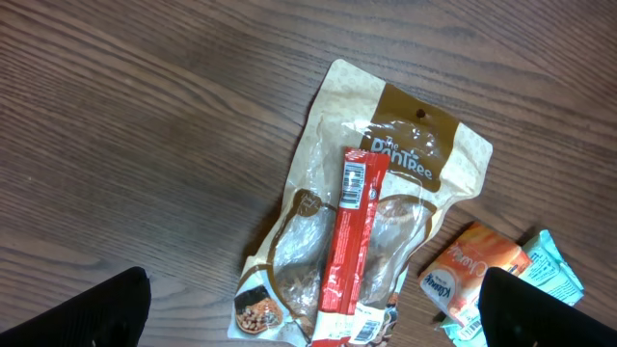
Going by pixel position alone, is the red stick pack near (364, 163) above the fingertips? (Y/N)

Y

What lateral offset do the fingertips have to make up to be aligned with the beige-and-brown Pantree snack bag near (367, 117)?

right 4.3 centimetres

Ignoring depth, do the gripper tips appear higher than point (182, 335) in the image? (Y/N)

Y

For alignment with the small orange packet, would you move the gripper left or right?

right

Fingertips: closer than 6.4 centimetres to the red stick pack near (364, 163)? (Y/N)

N

